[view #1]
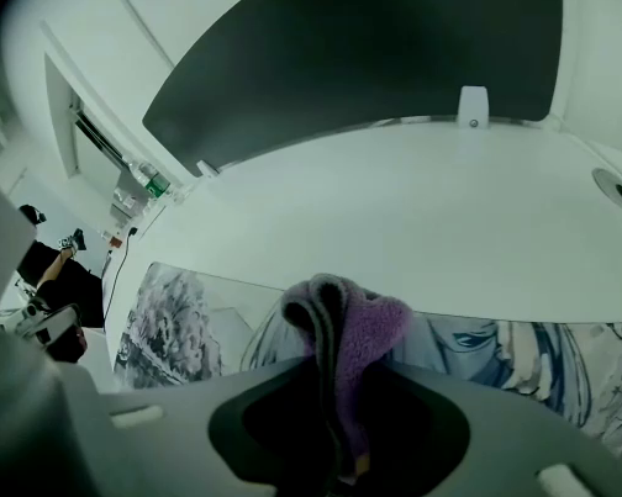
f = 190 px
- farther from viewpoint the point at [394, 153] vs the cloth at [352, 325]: The point at [394, 153].
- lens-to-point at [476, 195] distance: 5.0 in.
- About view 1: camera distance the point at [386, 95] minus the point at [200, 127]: -6.1 in.
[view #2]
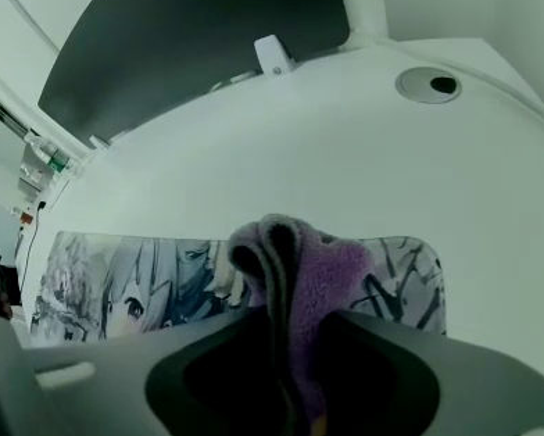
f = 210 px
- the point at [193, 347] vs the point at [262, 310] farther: The point at [262, 310].
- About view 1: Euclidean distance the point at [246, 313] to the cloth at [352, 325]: 5.0 in.
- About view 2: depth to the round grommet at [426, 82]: 6.0 in.
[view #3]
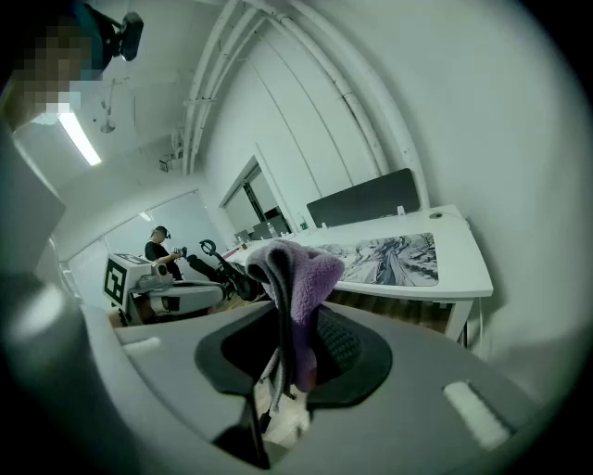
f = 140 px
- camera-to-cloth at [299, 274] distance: 3.6 in.
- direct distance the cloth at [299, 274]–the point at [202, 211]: 138.3 in.
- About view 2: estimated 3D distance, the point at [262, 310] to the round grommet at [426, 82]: 9.7 in.
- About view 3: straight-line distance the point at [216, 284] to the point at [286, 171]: 51.9 in.
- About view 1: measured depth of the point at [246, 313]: 6.9 in.
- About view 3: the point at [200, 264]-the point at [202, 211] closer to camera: The point at [200, 264].
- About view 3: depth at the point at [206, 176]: 111.7 in.
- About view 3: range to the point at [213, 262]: 111.7 in.
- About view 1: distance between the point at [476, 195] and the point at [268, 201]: 10.0 in.
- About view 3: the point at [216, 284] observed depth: 6.9 in.
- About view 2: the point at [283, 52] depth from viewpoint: 9.5 in.
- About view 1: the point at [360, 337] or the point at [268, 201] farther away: The point at [268, 201].
